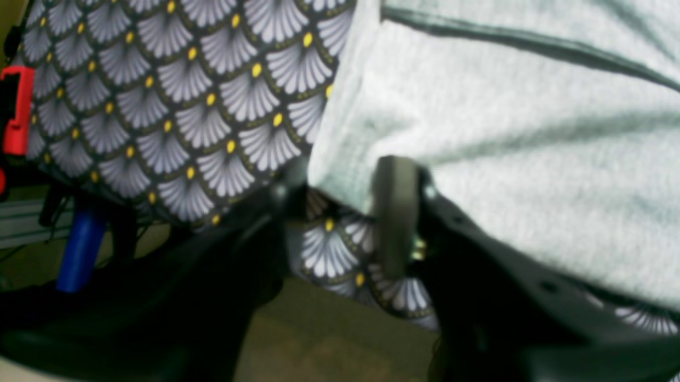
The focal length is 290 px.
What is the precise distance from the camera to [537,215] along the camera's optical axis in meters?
0.11

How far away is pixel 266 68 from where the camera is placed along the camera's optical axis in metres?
0.14

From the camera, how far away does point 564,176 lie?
0.11 meters

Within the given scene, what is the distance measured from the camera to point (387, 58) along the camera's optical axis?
0.12m

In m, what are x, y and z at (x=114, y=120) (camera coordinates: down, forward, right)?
(-0.041, 0.158, -0.127)

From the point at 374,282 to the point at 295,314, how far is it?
0.93 m

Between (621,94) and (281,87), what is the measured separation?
14.1 cm

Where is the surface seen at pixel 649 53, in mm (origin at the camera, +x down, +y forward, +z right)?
(-54, 108, 116)

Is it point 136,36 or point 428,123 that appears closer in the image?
point 428,123

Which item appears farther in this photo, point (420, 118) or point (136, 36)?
point (136, 36)

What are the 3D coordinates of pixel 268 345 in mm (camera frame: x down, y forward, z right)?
(525, 995, -268)

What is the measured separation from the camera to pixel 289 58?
136 mm

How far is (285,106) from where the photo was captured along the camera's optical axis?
138 mm

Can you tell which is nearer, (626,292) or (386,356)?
(626,292)

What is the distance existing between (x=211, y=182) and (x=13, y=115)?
0.455ft

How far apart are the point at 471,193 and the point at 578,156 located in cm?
4.6

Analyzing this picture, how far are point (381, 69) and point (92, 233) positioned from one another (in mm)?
257

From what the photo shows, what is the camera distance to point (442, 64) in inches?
4.67

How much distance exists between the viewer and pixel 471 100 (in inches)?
4.57

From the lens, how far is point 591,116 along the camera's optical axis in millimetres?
113

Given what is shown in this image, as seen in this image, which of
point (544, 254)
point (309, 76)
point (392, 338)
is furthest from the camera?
point (392, 338)

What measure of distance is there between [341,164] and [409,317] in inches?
3.03

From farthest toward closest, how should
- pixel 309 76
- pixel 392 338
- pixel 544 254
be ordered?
pixel 392 338 → pixel 309 76 → pixel 544 254
